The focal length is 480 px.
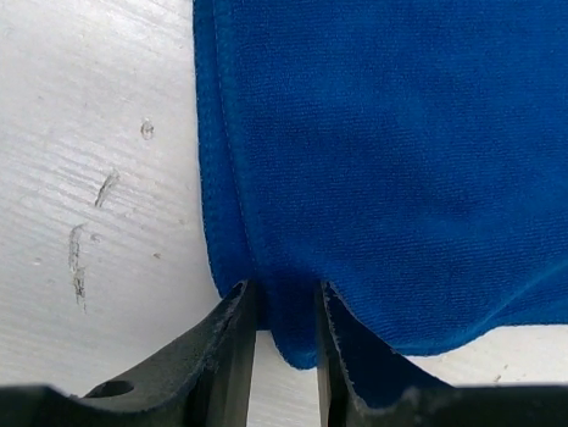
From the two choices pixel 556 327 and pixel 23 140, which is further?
pixel 556 327

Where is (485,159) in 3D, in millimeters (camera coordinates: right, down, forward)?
(68, -18, 156)

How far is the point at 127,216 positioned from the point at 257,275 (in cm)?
4.5

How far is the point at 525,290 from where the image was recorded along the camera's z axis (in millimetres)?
168

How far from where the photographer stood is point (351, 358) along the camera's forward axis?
8.6 cm

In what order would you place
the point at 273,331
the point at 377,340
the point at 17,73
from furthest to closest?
the point at 273,331 > the point at 17,73 > the point at 377,340

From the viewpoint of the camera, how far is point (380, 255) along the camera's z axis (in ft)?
0.527

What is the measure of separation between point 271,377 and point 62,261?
0.079 meters

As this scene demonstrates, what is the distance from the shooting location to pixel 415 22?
147 millimetres

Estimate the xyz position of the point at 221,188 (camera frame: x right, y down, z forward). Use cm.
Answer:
(-2.0, -0.8, 15.1)

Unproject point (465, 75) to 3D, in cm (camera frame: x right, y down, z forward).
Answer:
(5.9, -4.5, 15.1)

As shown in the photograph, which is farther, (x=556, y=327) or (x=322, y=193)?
(x=556, y=327)

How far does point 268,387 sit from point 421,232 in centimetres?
7.7

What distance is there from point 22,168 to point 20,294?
0.040m

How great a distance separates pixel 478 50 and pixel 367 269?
0.081m

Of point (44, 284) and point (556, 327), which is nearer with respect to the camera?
point (44, 284)

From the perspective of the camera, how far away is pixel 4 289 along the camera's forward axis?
5.97 inches

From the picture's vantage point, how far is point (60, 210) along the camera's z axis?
5.85 inches

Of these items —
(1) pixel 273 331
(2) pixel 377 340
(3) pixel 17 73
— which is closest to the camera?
(2) pixel 377 340

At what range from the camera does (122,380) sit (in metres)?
0.078

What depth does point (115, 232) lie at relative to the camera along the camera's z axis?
0.152m

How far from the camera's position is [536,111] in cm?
15.5
